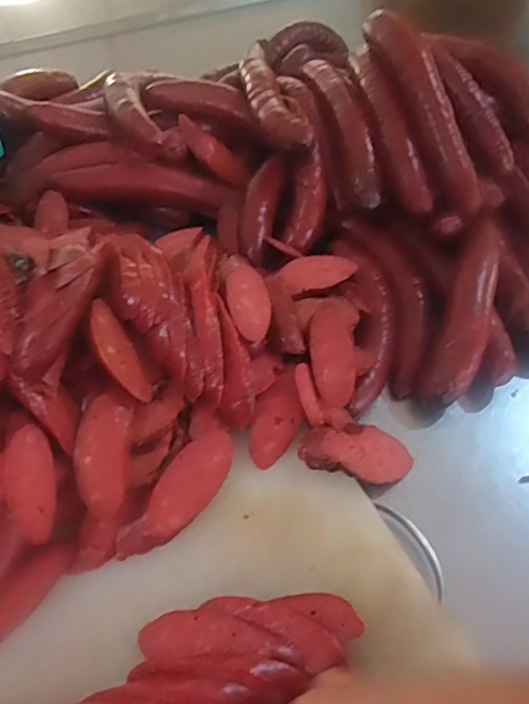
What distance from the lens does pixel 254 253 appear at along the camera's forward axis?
0.589 meters

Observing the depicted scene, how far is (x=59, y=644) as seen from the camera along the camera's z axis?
38.4cm

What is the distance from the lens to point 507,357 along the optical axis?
1.752 ft

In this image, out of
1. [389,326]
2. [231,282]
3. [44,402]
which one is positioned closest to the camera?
[44,402]

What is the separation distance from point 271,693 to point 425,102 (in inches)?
21.04

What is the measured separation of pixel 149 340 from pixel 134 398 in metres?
0.049

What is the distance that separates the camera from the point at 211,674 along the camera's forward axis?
34.7 centimetres

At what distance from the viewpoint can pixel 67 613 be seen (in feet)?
1.297

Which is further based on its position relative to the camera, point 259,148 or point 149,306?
point 259,148

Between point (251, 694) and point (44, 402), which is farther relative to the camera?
point (44, 402)

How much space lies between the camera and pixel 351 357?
1.573 feet

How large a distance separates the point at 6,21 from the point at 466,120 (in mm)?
1894

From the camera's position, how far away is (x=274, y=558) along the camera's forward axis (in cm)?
41.9

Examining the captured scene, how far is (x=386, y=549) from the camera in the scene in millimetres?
427

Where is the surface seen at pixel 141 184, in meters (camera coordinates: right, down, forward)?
(-0.136, -0.186, 0.647)

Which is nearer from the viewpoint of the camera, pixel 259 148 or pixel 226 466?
pixel 226 466

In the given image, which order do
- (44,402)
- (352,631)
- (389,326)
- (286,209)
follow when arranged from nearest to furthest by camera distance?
(352,631) < (44,402) < (389,326) < (286,209)

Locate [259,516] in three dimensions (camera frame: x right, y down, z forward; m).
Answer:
(-0.004, 0.125, 0.438)

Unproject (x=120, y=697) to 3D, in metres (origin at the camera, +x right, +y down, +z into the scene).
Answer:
(-0.084, 0.201, 0.336)

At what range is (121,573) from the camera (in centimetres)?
41.3

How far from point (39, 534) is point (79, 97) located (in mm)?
625

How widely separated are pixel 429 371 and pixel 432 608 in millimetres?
200

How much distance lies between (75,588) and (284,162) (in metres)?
0.444
